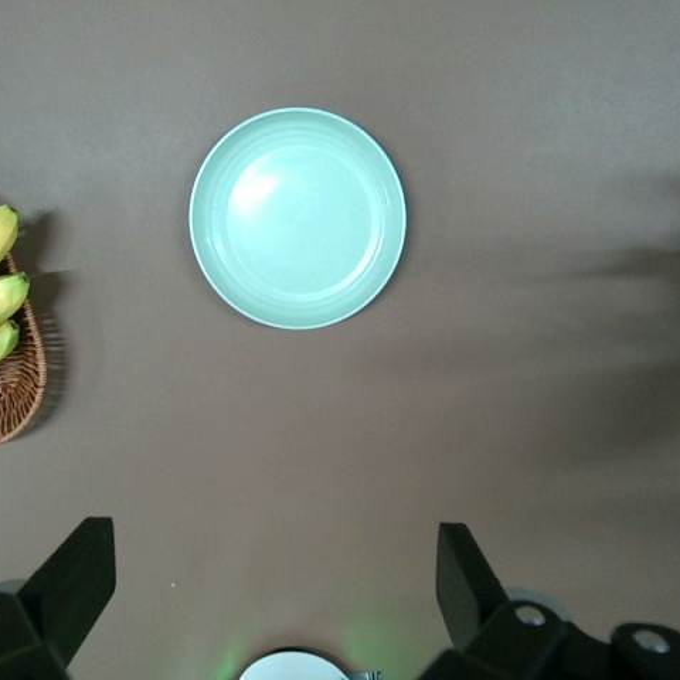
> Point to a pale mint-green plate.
(x=298, y=217)
